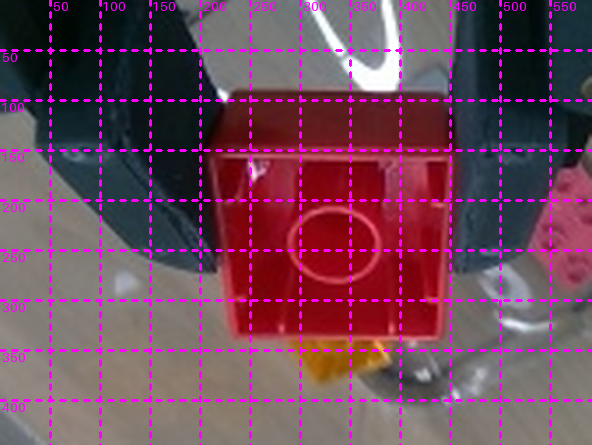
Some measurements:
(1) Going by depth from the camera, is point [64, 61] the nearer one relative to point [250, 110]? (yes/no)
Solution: Yes
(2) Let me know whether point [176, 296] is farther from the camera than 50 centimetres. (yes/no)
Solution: No
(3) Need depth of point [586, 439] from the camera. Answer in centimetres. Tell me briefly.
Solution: The depth of point [586, 439] is 25.7 centimetres.
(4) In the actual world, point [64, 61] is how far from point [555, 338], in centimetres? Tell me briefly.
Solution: The vector from point [64, 61] to point [555, 338] has a length of 26.1 centimetres.
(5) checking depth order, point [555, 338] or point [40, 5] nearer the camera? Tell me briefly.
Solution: Of point [555, 338] and point [40, 5], the lower depth value goes to point [40, 5].
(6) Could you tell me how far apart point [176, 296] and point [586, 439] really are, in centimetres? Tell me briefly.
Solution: The segment joining point [176, 296] and point [586, 439] has a length of 15.1 centimetres.
